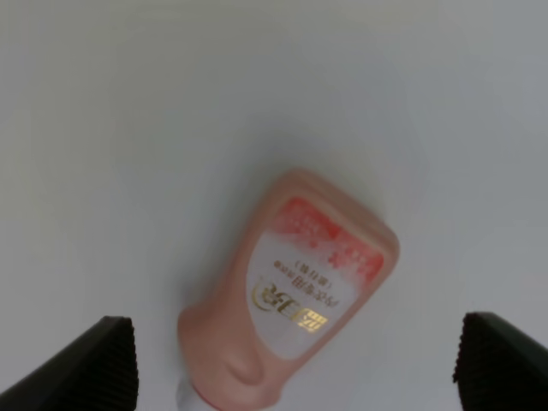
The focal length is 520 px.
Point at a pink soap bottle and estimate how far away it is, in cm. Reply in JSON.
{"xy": [314, 254], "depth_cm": 17.9}
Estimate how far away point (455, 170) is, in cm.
20.0
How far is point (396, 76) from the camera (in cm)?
19.1
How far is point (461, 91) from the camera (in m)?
0.191
